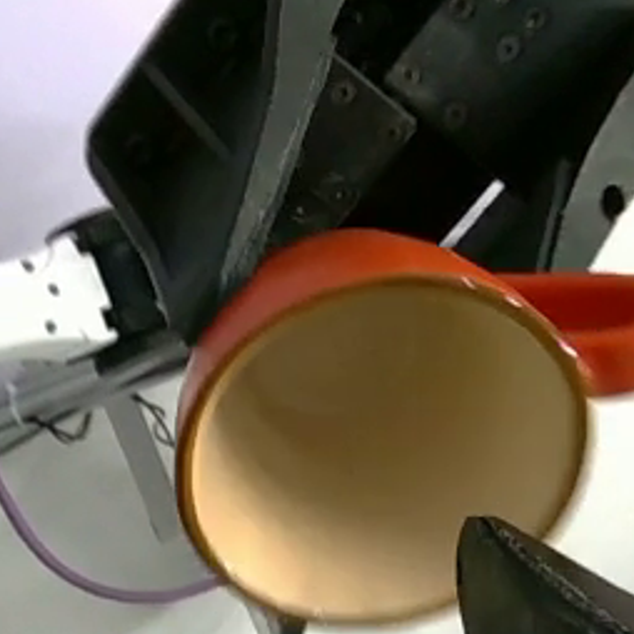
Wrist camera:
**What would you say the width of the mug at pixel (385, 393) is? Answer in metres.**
I'd say 0.062 metres.

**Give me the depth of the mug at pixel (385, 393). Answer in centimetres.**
The depth is 16.5 centimetres.

